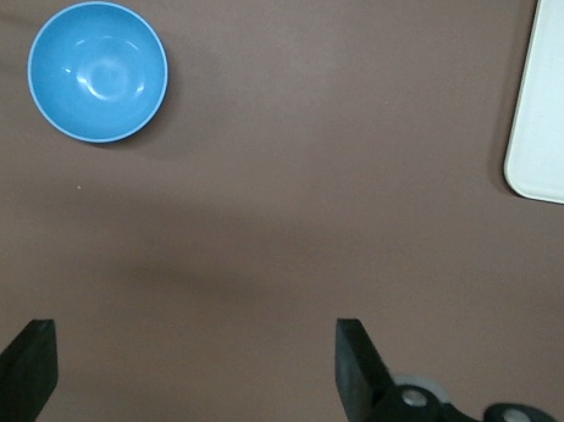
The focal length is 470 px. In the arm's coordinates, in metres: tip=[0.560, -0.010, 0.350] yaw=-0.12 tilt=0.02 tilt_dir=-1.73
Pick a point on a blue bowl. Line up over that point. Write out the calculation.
Blue bowl: at (98, 73)
Going straight down, the gripper lands at: (218, 173)
Offset right in the image ≈ -0.124 m
Offset up in the image ≈ 0.110 m
Image right, in the arm's axes = (cos(yaw), sin(yaw)) = (cos(-0.12), sin(-0.12)) = (0.993, -0.120)
Image up, in the arm's axes = (-sin(yaw), cos(yaw)) = (0.120, 0.993)
Move = offset right × image right + offset up × image up = -0.124 × (0.993, -0.120) + 0.110 × (0.120, 0.993) = (-0.110, 0.124) m
Goal = tip + move = (0.560, -0.010) + (-0.110, 0.124) = (0.450, 0.114) m
Distance to move = √((-0.110)² + 0.124²) = 0.166 m
Lined up already (within 0.02 m)? 0.166 ≥ 0.02, so no
